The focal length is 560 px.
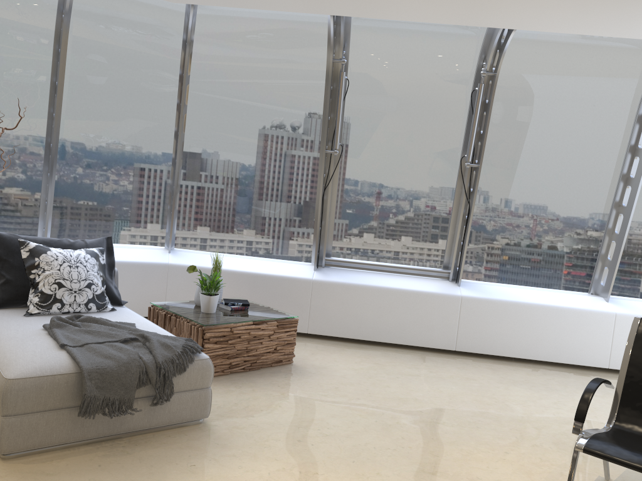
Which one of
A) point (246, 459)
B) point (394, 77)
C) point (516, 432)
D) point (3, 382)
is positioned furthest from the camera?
point (394, 77)

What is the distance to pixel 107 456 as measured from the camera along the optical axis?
9.48ft

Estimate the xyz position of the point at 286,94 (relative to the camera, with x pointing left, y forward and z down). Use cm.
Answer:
(35, 571, -150)

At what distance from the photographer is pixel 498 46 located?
5.17 meters

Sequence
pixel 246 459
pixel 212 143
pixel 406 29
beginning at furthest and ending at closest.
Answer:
pixel 212 143 > pixel 406 29 > pixel 246 459

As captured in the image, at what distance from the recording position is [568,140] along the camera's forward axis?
5589 millimetres

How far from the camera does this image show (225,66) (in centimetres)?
567

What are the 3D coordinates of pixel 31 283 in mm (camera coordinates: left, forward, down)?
(2042, 3915, 302)

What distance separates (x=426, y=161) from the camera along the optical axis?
19.0 feet

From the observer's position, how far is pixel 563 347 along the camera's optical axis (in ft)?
18.5

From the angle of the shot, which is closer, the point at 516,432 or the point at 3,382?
the point at 3,382

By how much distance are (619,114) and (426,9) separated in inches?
104

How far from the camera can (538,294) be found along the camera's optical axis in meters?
5.84

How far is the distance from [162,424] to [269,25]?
12.5ft

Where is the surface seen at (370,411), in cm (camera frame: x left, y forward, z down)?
(-35, 391, 121)

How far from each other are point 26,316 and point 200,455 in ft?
5.50

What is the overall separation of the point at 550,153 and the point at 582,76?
0.78 meters

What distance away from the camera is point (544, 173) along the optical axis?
5.72m

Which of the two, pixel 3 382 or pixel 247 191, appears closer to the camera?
pixel 3 382

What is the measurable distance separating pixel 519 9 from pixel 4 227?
509cm

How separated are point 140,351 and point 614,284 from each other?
509 cm

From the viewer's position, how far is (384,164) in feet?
19.2
